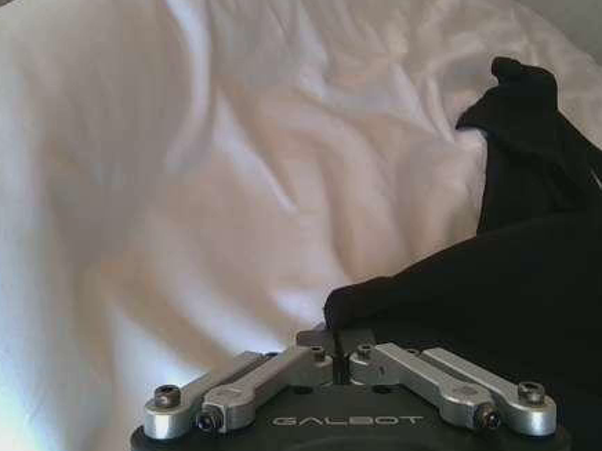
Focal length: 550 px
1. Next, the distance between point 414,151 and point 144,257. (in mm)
~237 mm
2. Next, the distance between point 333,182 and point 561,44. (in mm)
~1238 mm
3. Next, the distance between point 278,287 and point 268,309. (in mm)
~14 mm
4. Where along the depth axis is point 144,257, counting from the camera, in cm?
~25.0 cm
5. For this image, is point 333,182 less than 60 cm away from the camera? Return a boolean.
true
